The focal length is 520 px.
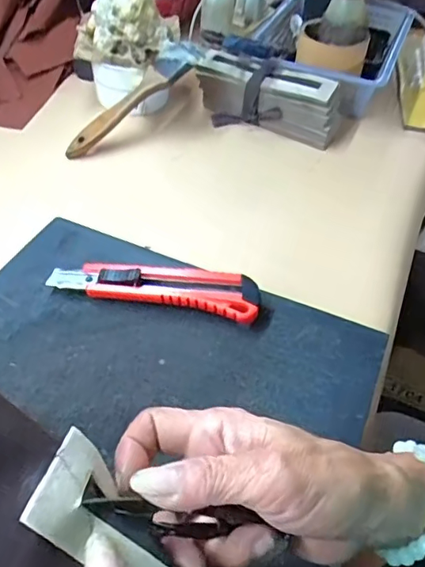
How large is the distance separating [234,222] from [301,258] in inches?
3.89

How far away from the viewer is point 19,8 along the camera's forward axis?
627mm

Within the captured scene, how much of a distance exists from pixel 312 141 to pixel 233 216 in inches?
4.90

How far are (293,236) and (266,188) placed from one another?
0.076 m

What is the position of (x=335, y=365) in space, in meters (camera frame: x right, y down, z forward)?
(0.086, 0.057, 0.359)

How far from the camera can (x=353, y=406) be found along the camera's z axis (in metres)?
0.338

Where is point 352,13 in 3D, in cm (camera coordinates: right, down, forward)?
(16.0, -30.9, 56.6)

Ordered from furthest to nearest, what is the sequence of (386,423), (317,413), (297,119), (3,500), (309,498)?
(386,423) > (297,119) > (317,413) > (309,498) > (3,500)

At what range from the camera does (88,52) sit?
21.04 inches

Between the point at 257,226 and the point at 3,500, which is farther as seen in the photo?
the point at 257,226

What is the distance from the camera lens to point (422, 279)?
639 millimetres

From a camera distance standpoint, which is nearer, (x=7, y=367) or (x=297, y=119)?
(x=7, y=367)

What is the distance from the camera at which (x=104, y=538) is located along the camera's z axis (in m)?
0.188

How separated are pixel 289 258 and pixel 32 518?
1.634 feet

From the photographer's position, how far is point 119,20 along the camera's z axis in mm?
504

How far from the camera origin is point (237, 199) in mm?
589

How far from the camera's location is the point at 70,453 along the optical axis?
19.9cm

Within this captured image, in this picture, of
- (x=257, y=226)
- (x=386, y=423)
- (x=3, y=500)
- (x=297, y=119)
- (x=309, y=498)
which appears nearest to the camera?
(x=3, y=500)

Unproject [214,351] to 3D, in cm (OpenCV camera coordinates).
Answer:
(0.1, 4.8, 36.8)

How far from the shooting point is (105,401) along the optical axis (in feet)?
1.132

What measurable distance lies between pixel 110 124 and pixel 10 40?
215mm

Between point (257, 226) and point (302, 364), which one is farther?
point (257, 226)

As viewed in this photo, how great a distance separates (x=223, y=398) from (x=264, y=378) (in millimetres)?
31
